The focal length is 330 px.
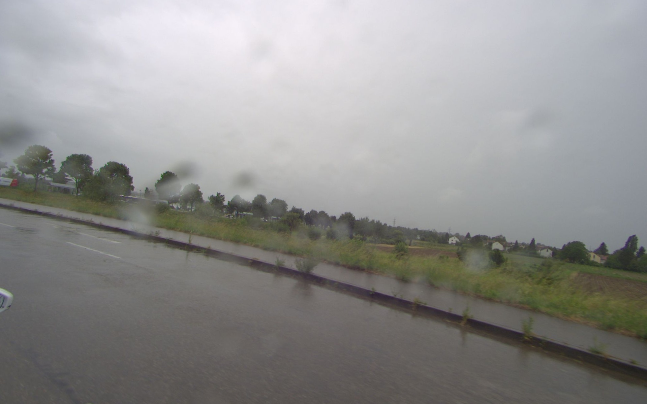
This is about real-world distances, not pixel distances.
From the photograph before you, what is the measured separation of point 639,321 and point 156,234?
1380 cm

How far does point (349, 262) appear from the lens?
415 inches

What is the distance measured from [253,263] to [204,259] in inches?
78.5

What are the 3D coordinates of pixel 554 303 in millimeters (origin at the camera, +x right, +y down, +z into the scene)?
(5204, 2014, 7544)

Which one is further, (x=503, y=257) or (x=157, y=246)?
(x=503, y=257)

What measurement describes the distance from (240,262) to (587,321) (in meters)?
8.55

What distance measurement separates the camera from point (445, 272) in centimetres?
1011

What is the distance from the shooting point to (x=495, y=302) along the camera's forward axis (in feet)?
25.6

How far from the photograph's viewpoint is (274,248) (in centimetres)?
1224

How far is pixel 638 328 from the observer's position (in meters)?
6.49

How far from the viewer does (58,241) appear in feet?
30.7

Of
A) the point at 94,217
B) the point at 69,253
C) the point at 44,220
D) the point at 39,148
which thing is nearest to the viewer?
the point at 69,253

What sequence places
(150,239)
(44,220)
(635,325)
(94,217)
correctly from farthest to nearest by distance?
(94,217), (44,220), (150,239), (635,325)

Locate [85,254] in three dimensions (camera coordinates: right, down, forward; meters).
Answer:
(-5.73, 1.00, 7.96)

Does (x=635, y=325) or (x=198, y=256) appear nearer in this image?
(x=635, y=325)

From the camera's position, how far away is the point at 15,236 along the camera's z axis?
9.15 metres

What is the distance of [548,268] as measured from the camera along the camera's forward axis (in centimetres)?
1262

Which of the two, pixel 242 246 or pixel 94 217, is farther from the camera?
pixel 94 217

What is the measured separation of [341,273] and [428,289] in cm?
247

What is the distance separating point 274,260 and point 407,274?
4101mm

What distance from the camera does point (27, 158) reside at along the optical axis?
69.1 meters

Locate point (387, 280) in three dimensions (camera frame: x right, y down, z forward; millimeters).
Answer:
(1748, 1887, 9319)

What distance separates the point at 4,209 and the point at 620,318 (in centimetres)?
2407
